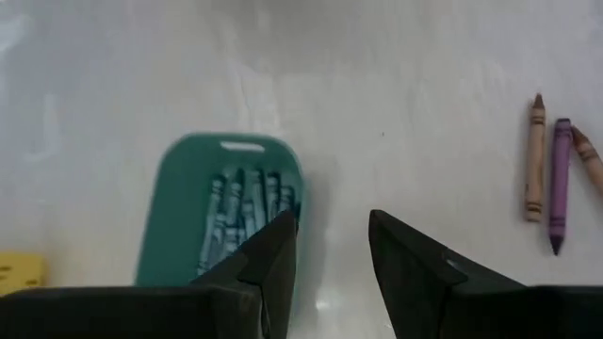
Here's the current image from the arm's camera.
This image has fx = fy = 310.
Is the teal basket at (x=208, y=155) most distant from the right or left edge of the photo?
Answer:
right
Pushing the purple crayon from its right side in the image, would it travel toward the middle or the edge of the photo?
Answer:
the middle
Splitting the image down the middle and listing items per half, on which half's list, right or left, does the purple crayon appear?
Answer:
right
